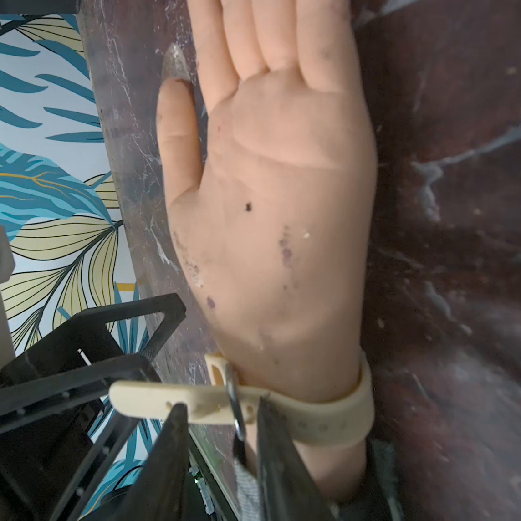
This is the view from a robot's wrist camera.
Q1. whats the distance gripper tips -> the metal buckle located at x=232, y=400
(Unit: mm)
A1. approximately 6 millimeters

